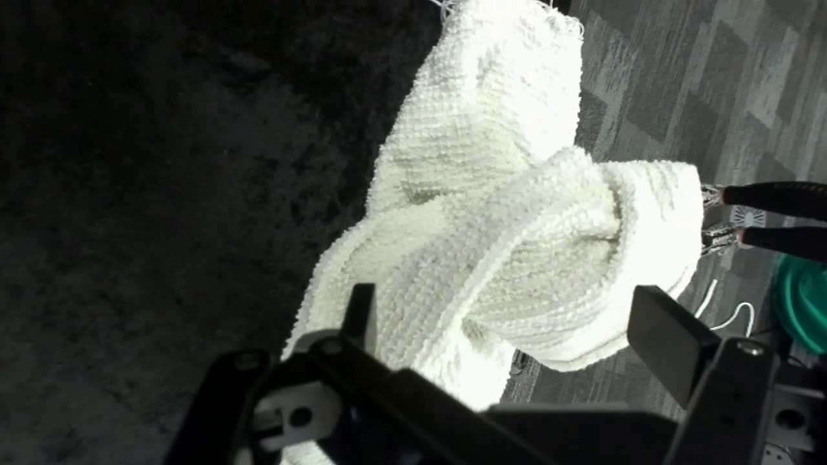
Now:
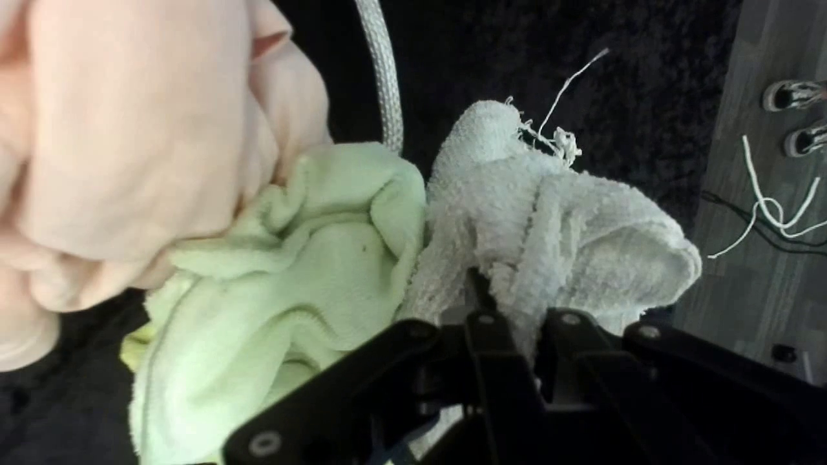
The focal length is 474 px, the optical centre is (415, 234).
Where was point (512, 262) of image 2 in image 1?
moved
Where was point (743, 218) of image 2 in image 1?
hidden
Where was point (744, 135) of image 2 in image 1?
hidden
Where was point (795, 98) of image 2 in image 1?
hidden
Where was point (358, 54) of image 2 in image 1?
out of view
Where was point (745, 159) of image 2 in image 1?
hidden
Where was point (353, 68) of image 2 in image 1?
out of view
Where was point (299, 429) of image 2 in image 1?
on the gripper
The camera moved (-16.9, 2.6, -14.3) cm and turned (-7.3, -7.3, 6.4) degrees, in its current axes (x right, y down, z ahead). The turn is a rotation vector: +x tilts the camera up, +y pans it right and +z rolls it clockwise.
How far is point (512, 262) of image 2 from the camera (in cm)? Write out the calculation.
Match in image 1: it moved, so can't triangulate
Estimated depth: about 15.0 cm
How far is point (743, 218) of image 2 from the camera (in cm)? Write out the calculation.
Match in image 1: hidden, so can't triangulate
Estimated depth: about 174.8 cm
